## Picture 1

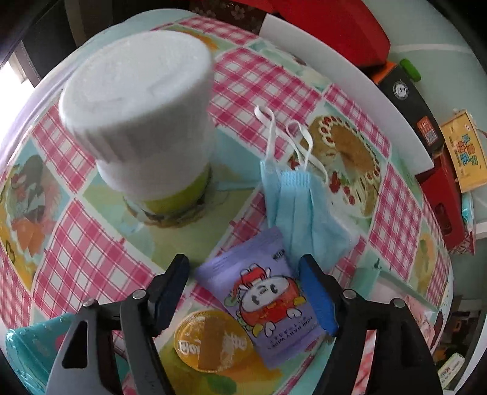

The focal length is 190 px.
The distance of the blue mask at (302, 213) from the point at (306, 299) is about 61 millimeters.
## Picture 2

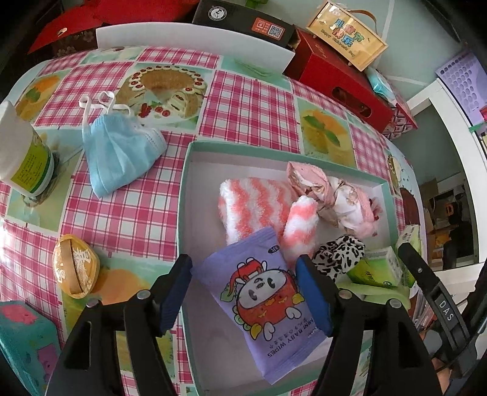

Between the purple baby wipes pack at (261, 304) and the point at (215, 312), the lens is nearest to the purple baby wipes pack at (261, 304).
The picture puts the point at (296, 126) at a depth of 227 millimeters.
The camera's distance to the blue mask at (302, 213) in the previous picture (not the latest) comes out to 127 millimeters.
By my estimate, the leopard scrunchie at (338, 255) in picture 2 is 133 millimeters from the camera.
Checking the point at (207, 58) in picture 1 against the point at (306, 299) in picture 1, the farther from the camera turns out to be the point at (306, 299) in picture 1.
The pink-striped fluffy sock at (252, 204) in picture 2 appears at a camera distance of 128 millimeters.
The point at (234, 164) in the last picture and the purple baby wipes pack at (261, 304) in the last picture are 127 millimeters apart.
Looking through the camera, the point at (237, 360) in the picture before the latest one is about 99 millimeters away.
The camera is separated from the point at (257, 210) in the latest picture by 130 millimeters.
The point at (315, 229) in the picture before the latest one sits 127 millimeters from the camera.
